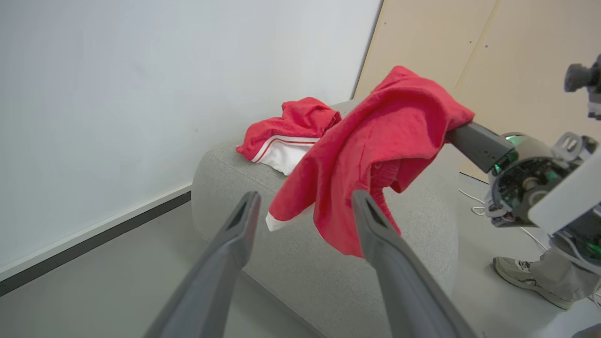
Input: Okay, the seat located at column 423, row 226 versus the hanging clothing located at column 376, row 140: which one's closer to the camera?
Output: The hanging clothing
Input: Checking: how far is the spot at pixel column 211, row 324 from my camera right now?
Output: Around 6.1 cm
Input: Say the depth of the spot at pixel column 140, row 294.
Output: Around 52.3 cm
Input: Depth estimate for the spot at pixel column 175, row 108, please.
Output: Around 61.6 cm
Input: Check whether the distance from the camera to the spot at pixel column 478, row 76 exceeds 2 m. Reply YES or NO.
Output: NO
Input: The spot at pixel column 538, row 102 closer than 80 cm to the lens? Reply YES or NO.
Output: NO
